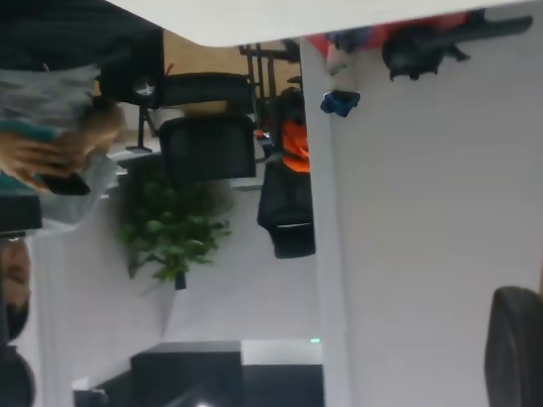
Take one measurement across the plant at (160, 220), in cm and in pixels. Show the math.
Actual size ≈ 74.0 cm
Endpoints: (122, 218), (228, 225)
Size in the image = sqrt((228 - 122)^2 + (225 - 218)^2) = 106 px
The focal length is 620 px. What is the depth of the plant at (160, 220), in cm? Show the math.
Distance = focal length * actual size / size in the image = 620 * 74.0 / 106 = 432.8 cm
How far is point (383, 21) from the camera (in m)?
0.591
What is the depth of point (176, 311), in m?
4.253
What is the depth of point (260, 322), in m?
4.061
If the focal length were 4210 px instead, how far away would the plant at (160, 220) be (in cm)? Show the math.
Distance = focal length * actual size / size in the image = 4210 * 74.0 / 106 = 2939.1 cm
